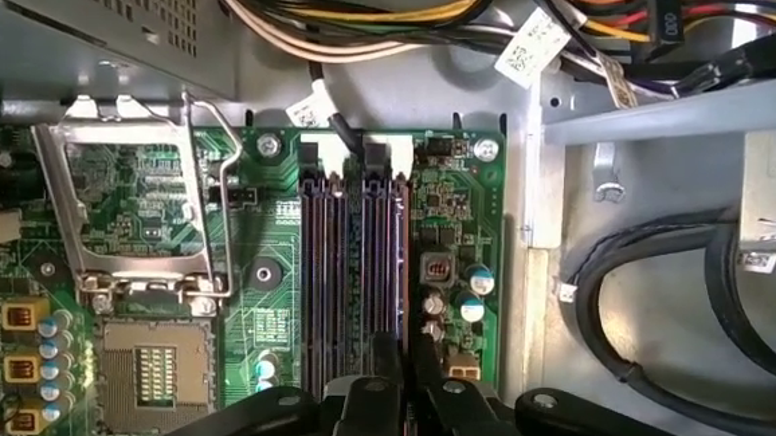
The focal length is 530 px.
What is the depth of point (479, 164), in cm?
17.6
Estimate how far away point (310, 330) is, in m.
0.169
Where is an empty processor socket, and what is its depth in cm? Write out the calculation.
Location: (159, 373)
Endpoints: (104, 376), (212, 376)
Size in pixels = 212 - 104 = 108 px
True size ≈ 3.8 cm
Distance from the camera = focal length × true size / size in pixels = 530 × 3.8 / 108 = 18.6 cm
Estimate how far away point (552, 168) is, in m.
0.180
